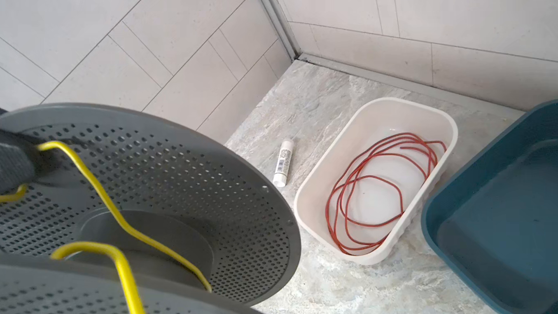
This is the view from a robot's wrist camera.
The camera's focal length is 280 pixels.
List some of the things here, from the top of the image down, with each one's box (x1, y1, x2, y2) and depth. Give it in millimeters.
- white plastic bin: [294, 97, 458, 265], 484 mm
- red cable: [325, 132, 447, 255], 454 mm
- white tube: [273, 140, 294, 188], 539 mm

